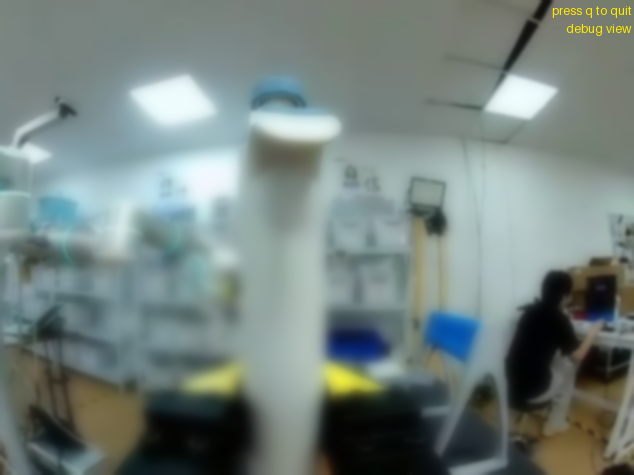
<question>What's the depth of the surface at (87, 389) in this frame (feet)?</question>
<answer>6.3</answer>
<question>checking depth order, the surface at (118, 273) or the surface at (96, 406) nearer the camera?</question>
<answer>surface at (96, 406)</answer>
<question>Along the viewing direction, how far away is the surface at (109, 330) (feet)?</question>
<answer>8.6</answer>
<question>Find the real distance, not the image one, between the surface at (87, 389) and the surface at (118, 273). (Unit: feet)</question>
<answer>4.0</answer>
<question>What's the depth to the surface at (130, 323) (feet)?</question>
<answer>8.3</answer>
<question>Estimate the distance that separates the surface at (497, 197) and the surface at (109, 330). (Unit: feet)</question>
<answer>14.7</answer>
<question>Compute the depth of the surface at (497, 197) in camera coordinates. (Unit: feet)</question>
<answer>9.0</answer>
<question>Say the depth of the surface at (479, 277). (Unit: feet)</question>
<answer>8.5</answer>
